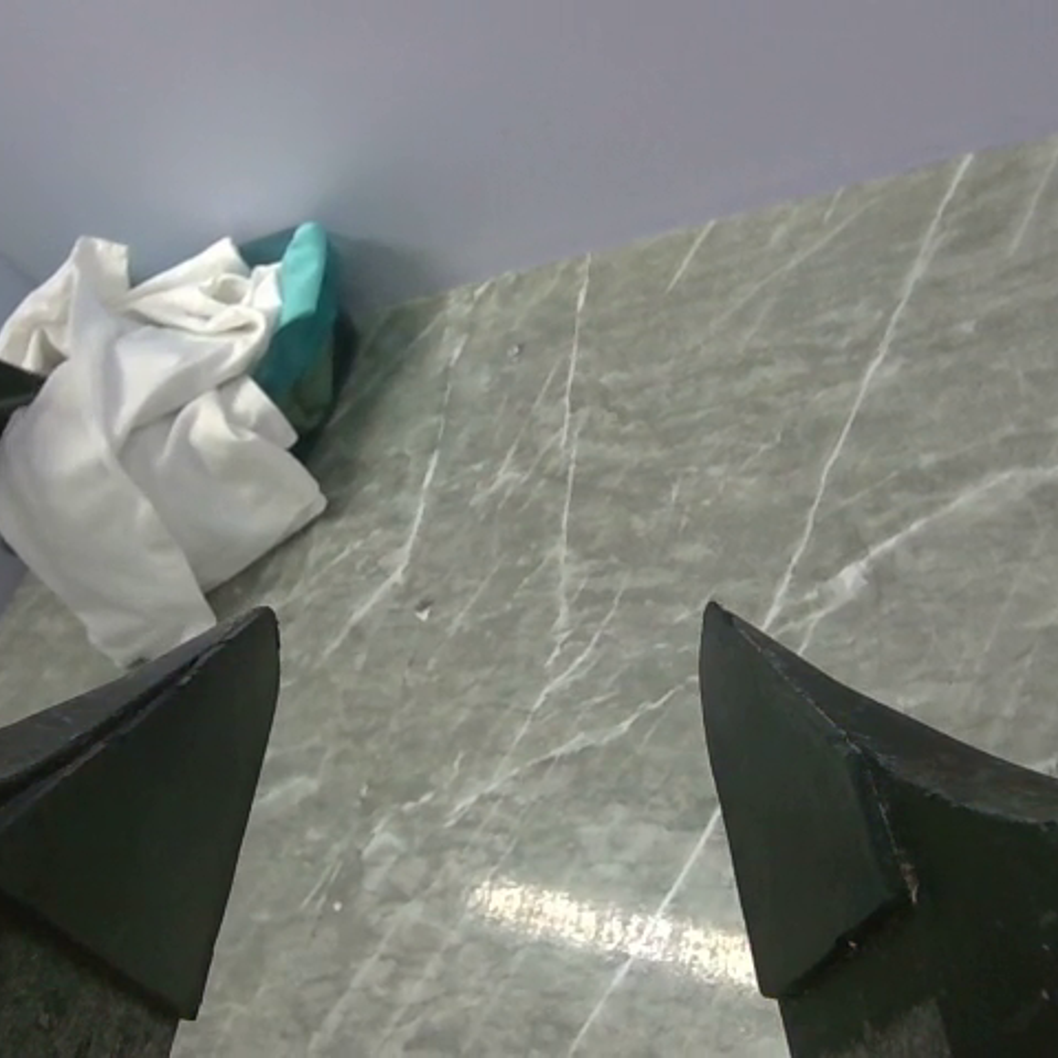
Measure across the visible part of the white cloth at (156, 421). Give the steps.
Physical span ~ 24.5 cm
Edges: (23, 558), (279, 296)
Apparent span = sqrt((279 - 23)**2 + (558 - 296)**2) = 366 px
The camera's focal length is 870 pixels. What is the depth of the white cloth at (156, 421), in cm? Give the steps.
Distance = focal length * physical span / apparent span = 870 * 24.5 / 366 = 58.2 cm
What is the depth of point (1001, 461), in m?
0.36
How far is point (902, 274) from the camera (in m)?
0.45
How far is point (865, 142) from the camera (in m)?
0.49
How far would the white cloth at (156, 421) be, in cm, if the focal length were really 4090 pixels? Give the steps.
Distance = focal length * physical span / apparent span = 4090 * 24.5 / 366 = 273.8 cm
